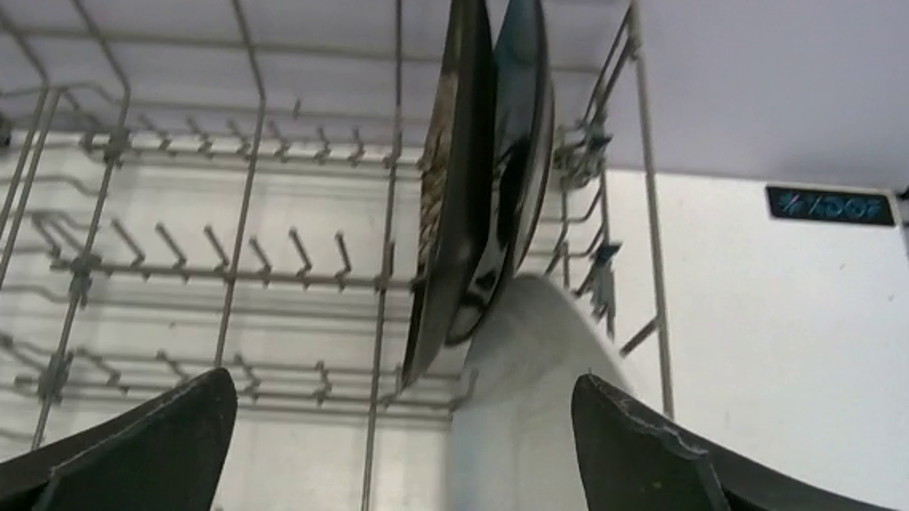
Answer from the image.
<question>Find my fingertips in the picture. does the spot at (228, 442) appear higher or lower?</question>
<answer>lower</answer>
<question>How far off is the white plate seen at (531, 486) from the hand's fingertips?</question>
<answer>18.5 centimeters</answer>
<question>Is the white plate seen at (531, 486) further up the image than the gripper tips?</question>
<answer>no</answer>
